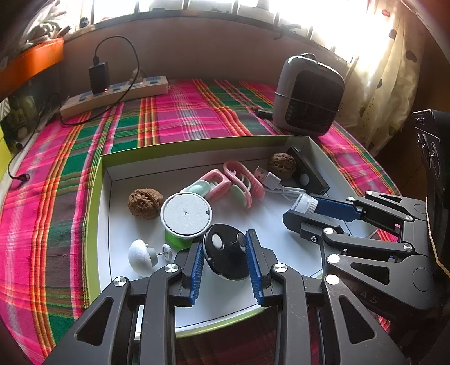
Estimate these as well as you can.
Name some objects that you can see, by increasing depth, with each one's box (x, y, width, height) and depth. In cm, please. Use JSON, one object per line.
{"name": "white knob", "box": [128, 239, 26, 38], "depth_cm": 9.4}
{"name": "white round lid container", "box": [160, 192, 52, 46], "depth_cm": 10.9}
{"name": "pink plastic clip", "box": [199, 169, 33, 33], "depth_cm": 14.5}
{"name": "green white shallow box", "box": [85, 136, 290, 201], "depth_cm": 16.6}
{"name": "pink plastic clip", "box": [223, 160, 42, 48], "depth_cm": 17.0}
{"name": "gray portable speaker", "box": [273, 53, 72, 83], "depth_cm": 21.1}
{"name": "black power adapter", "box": [89, 55, 21, 40], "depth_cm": 22.7}

